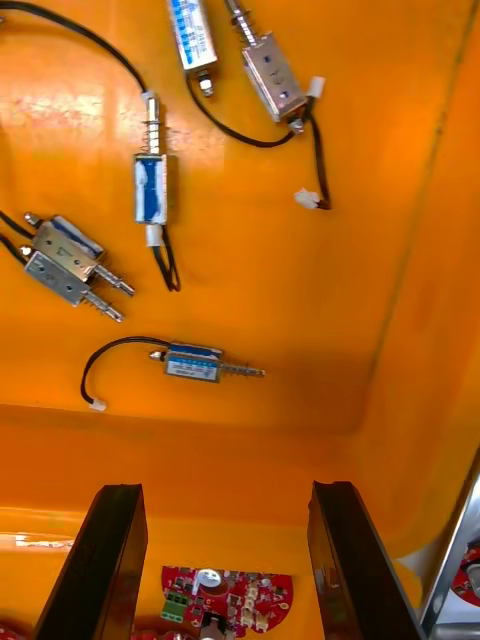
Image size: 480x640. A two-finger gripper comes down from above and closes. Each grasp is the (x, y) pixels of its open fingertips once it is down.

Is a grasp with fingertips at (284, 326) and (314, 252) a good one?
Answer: No

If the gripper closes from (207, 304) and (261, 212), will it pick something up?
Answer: No

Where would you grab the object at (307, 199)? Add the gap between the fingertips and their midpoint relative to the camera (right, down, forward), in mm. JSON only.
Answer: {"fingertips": [[291, 227], [316, 167]], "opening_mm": 27, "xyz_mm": [33, -50, 175]}

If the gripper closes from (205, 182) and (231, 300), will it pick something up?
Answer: No

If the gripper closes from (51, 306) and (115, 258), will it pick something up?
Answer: No

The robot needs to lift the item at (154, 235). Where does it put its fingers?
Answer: [[138, 257], [198, 249]]

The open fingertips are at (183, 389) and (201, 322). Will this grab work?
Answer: Yes

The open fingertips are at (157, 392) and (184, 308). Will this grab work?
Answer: Yes

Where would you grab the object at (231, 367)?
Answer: [[178, 384], [190, 325]]

